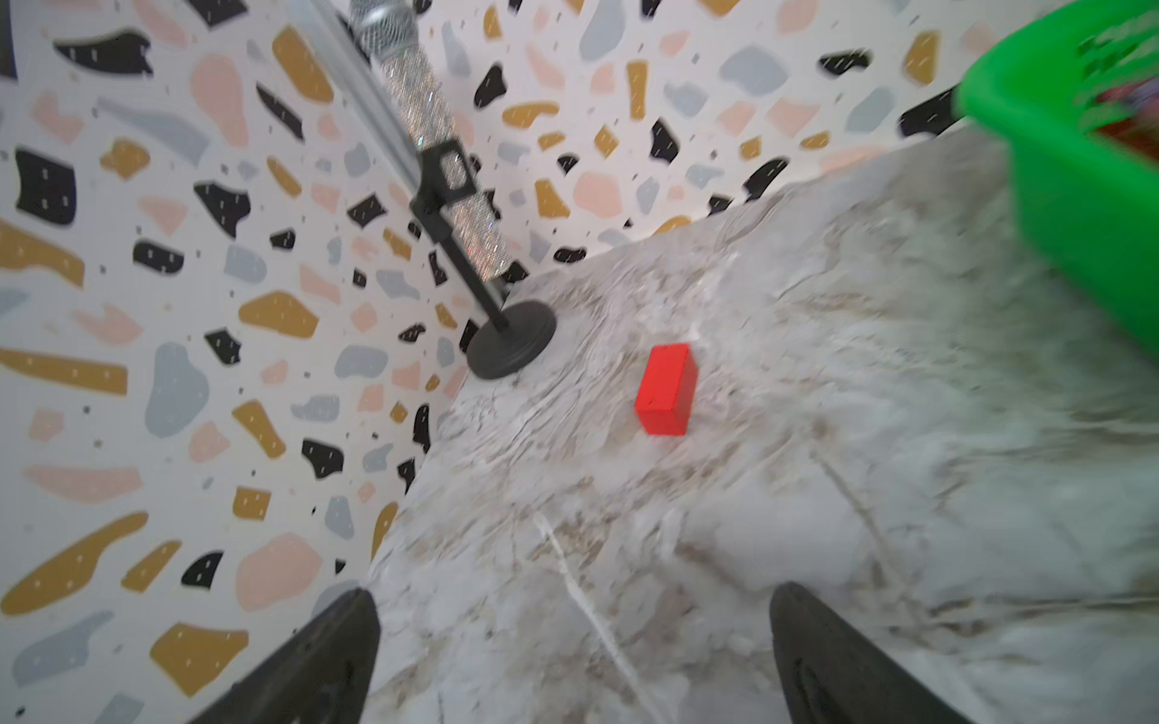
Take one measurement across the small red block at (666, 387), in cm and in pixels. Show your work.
Actual span ~ 6.2 cm
Endpoints: (657, 435), (676, 343)
Apparent span = sqrt((676 - 657)**2 + (435 - 343)**2) = 94 px
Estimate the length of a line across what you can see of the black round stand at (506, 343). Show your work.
Actual span ~ 10.4 cm
Endpoints: (472, 371), (550, 308)
Apparent span = sqrt((550 - 472)**2 + (371 - 308)**2) = 100 px
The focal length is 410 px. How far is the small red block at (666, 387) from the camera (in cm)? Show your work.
Depth = focal length * actual span / apparent span = 410 * 6.2 / 94 = 27.0 cm
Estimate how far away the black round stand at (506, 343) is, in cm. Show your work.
Depth = focal length * actual span / apparent span = 410 * 10.4 / 100 = 42.6 cm
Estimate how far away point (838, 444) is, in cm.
22.1
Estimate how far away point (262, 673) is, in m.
0.069
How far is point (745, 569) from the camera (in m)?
0.202
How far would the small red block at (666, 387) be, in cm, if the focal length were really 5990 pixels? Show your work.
Depth = focal length * actual span / apparent span = 5990 * 6.2 / 94 = 395.1 cm
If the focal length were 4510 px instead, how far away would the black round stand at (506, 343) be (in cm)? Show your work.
Depth = focal length * actual span / apparent span = 4510 * 10.4 / 100 = 469.0 cm
